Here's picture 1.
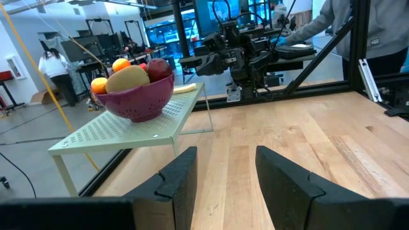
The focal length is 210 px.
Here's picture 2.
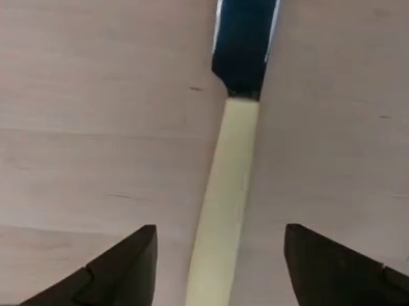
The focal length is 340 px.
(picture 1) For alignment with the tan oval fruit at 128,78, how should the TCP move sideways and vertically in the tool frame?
Correction is 134 mm left and 2 mm up.
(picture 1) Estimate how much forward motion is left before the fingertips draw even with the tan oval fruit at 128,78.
Roughly 229 mm ahead of the tips.
